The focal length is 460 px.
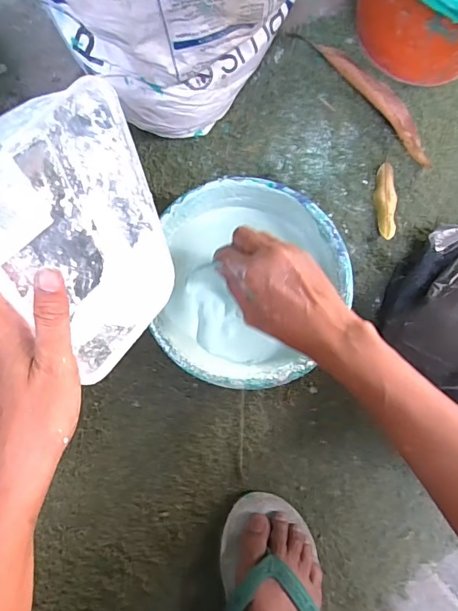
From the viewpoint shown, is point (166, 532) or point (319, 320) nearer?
point (319, 320)

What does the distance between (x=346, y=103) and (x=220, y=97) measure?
0.160 m

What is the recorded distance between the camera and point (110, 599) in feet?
1.524

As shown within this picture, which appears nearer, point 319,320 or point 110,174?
point 110,174

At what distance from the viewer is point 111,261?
0.342m

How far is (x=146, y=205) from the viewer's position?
1.050 feet

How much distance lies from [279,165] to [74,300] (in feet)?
0.959

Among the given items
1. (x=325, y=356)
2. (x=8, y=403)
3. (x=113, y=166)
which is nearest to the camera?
(x=8, y=403)

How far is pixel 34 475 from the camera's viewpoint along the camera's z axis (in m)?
0.252

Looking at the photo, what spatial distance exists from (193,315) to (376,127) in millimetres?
309

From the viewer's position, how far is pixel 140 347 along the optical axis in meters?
0.486

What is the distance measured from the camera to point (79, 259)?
0.318 meters

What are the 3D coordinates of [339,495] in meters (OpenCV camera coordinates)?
(0.119, 0.205, 0.497)

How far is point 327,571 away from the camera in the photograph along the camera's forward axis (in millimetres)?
492

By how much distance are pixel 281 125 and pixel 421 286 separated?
9.31 inches

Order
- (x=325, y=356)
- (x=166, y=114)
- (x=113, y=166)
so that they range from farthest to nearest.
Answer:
(x=166, y=114) → (x=325, y=356) → (x=113, y=166)

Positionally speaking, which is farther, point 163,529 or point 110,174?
point 163,529

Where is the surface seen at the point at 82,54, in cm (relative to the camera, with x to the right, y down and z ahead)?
(-12.8, -21.8, 39.9)

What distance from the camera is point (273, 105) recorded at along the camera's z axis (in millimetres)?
519

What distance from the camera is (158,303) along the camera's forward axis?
0.355m

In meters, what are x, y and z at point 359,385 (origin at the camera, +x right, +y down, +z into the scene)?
(0.095, 0.058, 0.334)

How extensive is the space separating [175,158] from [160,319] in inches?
7.32

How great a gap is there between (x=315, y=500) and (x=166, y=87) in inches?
17.44
